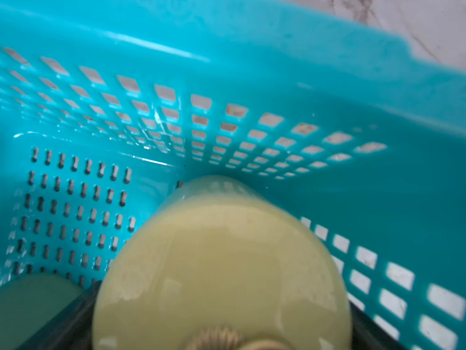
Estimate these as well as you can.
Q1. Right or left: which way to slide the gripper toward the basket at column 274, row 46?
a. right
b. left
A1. a. right

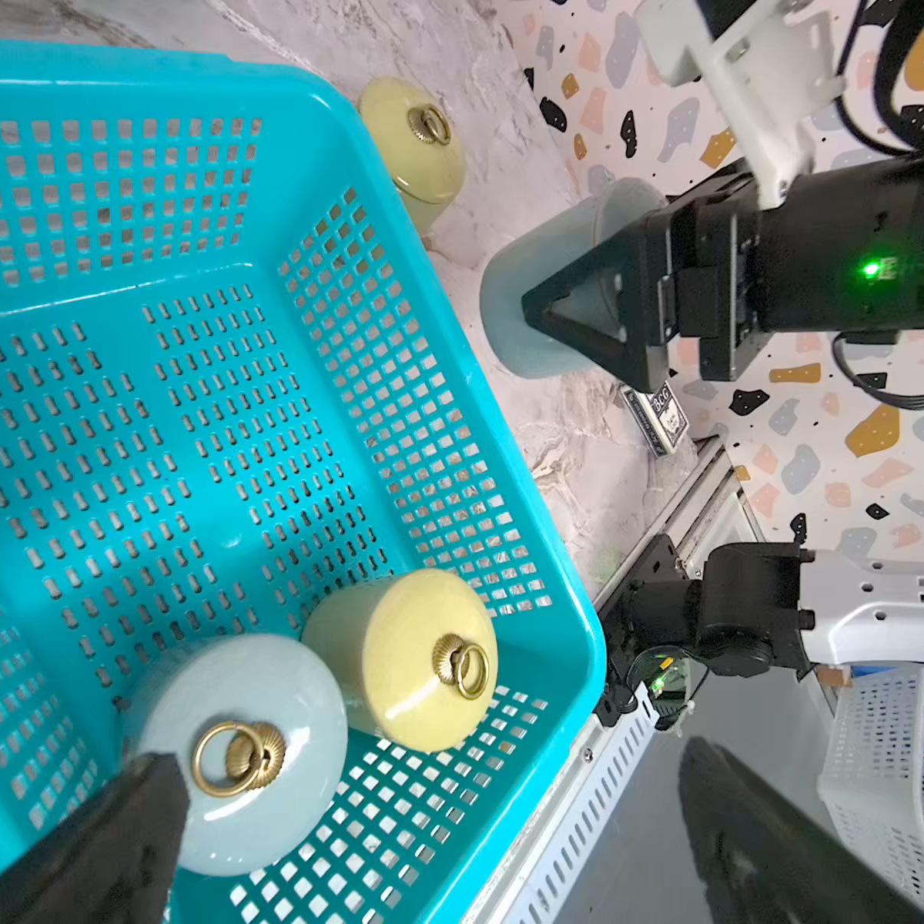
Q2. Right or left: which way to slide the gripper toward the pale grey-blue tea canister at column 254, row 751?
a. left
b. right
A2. a. left

